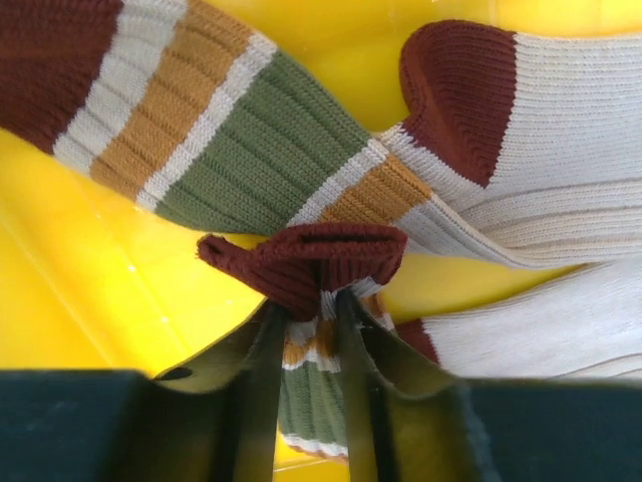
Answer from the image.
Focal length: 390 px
The yellow tray seen at (70,291) has a depth from the camera of 151 millimeters.
The socks seen at (251,151) is at a depth of 108 millimeters.
The point at (387,244) sits 109 millimeters from the camera.
The Euclidean distance from the point at (237,297) to the yellow tray seen at (70,291) measures 64 millimeters.
Looking through the camera, the point at (429,26) is about 107 millimeters away.
The distance from the point at (346,59) to the socks seen at (251,151) is 39 millimeters.
The z-distance from the camera to the point at (346,59) is 114 millimeters.
Of the point at (279,326) and the point at (556,283), the one farther from the camera is the point at (556,283).
